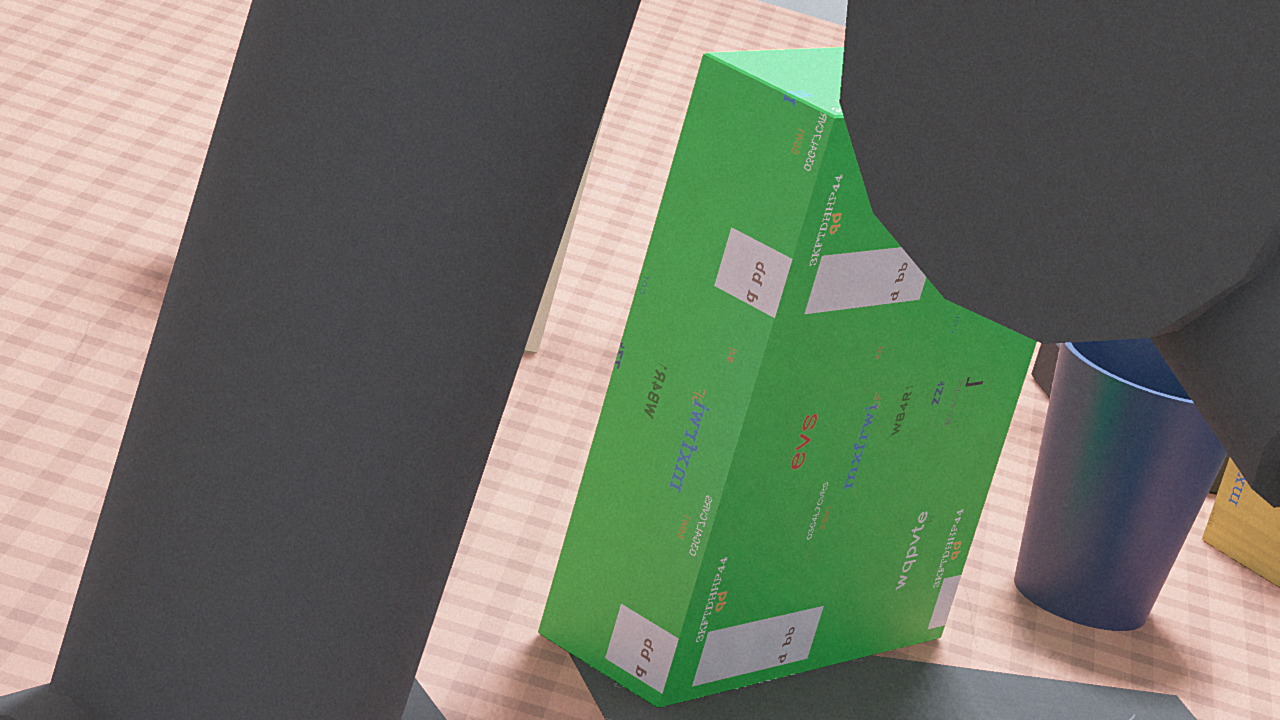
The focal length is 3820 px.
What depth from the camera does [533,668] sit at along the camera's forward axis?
1.287m

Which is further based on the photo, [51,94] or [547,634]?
[51,94]

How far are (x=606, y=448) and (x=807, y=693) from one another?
11.9 cm

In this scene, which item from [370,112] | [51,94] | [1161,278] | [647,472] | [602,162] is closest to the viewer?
[1161,278]

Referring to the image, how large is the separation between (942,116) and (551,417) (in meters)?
0.900

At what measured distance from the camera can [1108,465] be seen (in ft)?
4.707

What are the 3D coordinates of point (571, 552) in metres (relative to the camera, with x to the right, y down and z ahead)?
(-0.023, 0.066, 1.300)

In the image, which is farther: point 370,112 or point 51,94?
point 51,94

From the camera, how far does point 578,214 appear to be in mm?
1781

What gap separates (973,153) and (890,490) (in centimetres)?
72.0

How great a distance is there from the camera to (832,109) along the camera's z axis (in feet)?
4.003

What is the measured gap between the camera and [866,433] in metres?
1.308

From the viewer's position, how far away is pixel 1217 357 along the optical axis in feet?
2.002

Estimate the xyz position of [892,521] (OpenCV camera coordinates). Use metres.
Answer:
(0.089, 0.057, 1.346)

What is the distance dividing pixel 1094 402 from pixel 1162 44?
0.839 metres

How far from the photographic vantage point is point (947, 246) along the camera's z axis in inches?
24.67

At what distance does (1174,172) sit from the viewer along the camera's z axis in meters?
0.601

